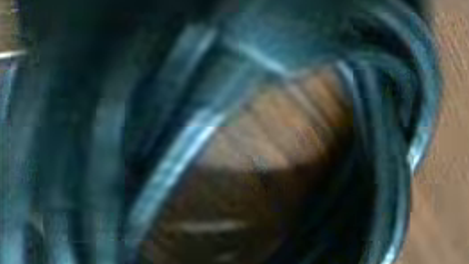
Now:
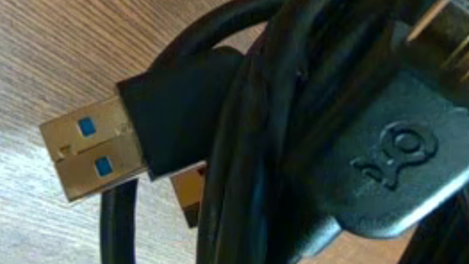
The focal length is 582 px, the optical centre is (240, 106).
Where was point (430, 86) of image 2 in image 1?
moved
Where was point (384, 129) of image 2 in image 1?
moved
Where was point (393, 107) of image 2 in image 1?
moved
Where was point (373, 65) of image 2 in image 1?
on the gripper
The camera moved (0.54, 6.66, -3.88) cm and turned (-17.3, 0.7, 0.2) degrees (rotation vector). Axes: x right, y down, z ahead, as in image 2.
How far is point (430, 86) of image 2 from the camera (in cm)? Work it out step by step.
Same point in image 1: it moved, so can't triangulate
Depth by eye: about 7.9 cm
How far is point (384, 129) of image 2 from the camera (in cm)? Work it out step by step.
Same point in image 1: it moved, so can't triangulate
Depth by eye: about 8.1 cm
